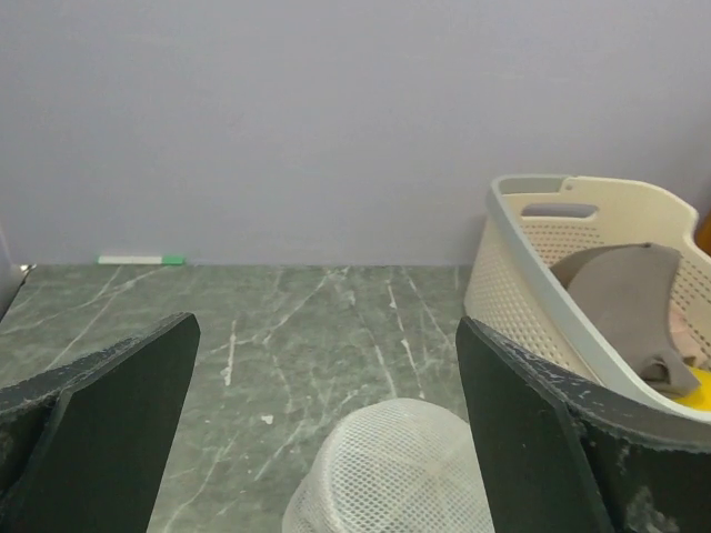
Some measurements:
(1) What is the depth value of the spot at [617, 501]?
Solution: 0.063 m.
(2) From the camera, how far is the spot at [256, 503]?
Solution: 0.442 m.
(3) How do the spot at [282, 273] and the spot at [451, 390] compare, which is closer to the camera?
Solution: The spot at [451, 390].
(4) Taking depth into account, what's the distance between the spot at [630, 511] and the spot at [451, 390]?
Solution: 0.538 m.
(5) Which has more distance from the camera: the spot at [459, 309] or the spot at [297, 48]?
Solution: The spot at [459, 309].
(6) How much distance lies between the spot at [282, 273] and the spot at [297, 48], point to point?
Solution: 0.309 m.
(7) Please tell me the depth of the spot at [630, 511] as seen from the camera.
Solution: 0.061 m.
